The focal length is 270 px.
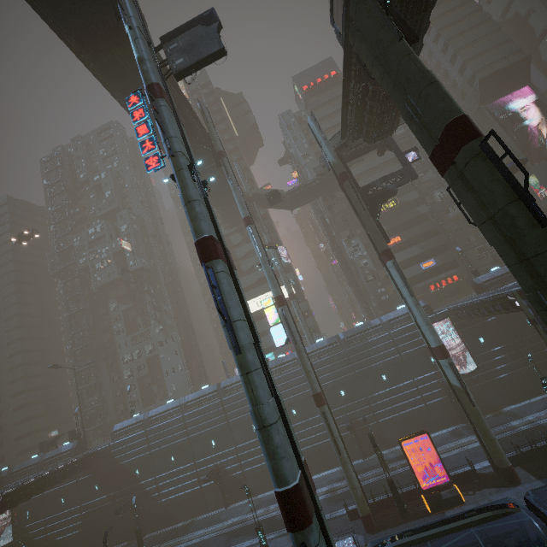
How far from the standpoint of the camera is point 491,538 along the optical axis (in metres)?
12.0

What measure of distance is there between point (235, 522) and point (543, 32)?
10824 cm

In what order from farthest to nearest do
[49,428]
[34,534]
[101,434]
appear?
[49,428], [101,434], [34,534]

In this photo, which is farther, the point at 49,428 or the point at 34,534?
the point at 49,428

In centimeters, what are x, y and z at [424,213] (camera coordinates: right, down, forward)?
(2573, -1028, 4666)

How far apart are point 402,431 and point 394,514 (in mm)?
12485

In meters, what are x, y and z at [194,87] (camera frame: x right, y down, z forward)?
(-19.37, -45.54, 67.00)

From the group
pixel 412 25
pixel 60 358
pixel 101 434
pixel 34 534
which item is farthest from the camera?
pixel 60 358

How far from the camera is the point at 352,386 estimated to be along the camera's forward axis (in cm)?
3434

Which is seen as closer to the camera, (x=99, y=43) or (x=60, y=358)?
(x=99, y=43)

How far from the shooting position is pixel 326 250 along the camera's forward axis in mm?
73375

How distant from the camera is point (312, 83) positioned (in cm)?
5709

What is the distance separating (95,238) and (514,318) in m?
76.5

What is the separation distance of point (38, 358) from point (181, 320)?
36.8 metres

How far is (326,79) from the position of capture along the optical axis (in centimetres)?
5603

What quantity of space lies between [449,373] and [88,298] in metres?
67.6

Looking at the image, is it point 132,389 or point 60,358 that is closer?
point 132,389

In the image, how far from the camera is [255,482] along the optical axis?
112ft

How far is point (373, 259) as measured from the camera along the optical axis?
163 ft

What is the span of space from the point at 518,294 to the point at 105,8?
37.9m

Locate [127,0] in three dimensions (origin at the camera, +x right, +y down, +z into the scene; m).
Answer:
(-8.33, -15.60, 15.62)

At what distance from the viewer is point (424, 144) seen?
11.8 m

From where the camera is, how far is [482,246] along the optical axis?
47188 mm
